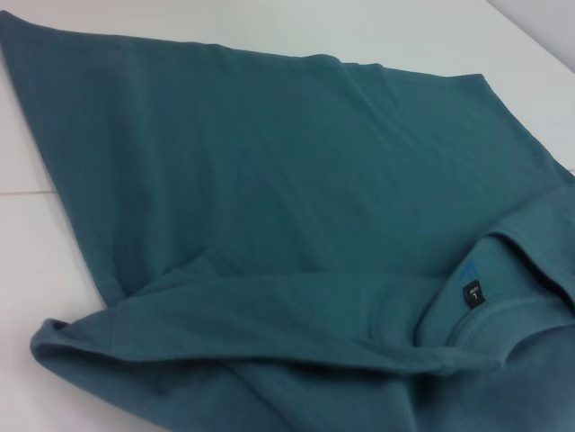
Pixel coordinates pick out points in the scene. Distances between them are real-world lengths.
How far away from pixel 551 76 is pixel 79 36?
26.28 inches

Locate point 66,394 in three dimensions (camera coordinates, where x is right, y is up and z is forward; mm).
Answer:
(-93, -75, 238)

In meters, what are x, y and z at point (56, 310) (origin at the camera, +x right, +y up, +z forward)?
(-0.108, -0.043, 0.264)

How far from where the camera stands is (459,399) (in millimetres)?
309

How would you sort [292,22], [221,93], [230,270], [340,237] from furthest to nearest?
[292,22], [221,93], [340,237], [230,270]

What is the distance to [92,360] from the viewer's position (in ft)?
0.83

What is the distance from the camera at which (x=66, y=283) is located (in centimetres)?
27.7

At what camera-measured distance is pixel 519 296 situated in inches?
15.44

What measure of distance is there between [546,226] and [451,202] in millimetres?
94

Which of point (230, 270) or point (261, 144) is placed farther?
point (261, 144)

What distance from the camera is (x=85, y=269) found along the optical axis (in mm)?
286

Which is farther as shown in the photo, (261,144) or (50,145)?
(261,144)

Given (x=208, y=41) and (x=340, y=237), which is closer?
(x=340, y=237)

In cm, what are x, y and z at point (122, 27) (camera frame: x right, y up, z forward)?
(-13.7, 16.5, 47.4)

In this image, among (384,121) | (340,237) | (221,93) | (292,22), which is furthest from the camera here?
(292,22)

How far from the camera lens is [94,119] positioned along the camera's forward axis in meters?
0.37

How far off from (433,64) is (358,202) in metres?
0.34

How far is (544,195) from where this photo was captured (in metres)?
0.52

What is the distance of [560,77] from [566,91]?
0.05 m

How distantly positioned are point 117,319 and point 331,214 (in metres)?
0.17

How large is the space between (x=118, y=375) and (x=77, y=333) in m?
0.03

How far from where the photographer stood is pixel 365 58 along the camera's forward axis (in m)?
0.61

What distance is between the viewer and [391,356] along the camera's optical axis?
310 millimetres
